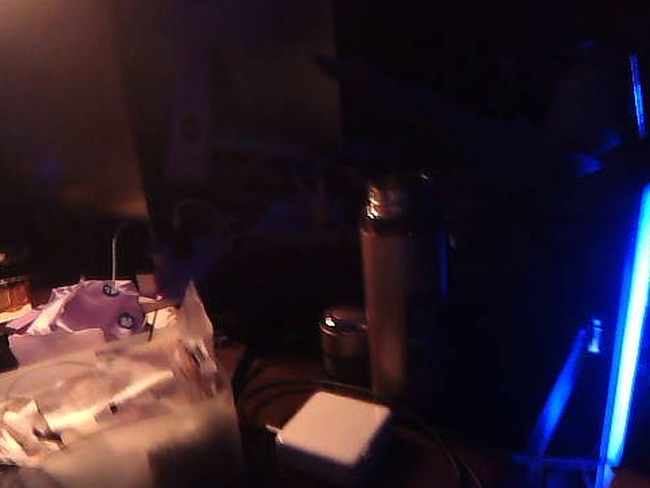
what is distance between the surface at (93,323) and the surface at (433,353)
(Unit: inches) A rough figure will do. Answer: Just about 14 in.
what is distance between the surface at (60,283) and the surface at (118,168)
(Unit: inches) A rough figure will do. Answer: Just about 9 in.
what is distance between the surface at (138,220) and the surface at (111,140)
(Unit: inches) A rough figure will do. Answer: Just about 4 in.
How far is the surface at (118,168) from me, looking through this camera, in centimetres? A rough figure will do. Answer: Around 77 cm.
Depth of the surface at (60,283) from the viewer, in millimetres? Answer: 894 mm, roughly.
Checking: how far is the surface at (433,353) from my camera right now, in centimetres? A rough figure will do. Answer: Estimated at 54 cm.
